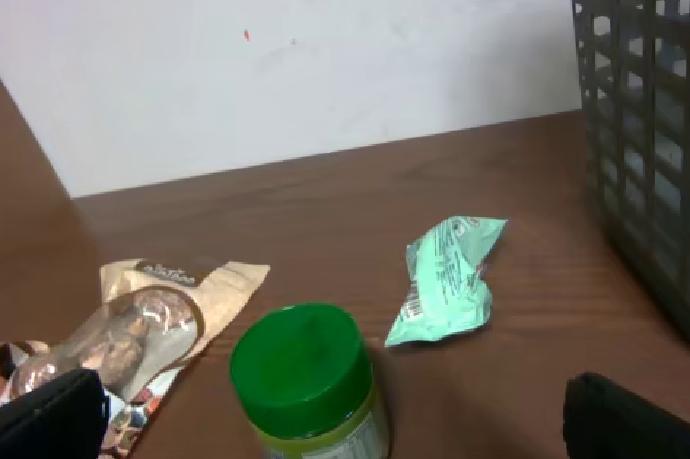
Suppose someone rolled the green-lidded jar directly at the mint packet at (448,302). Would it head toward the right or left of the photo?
right
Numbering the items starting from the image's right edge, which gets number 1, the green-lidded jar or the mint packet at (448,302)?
the mint packet
